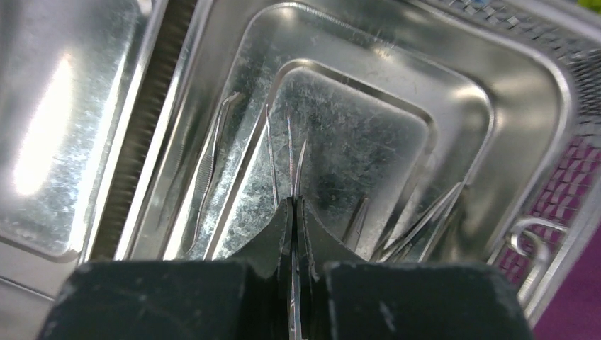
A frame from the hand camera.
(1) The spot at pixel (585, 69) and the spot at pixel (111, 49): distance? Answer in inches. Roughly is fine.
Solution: about 9 in
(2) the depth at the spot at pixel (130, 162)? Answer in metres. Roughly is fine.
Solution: about 0.18 m
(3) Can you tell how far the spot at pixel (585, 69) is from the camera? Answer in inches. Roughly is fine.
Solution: about 4 in
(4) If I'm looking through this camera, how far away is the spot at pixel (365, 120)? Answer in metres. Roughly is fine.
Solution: about 0.17 m
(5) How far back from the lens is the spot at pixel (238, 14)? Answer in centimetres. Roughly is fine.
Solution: about 17 cm
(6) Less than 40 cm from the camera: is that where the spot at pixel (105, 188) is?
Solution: yes
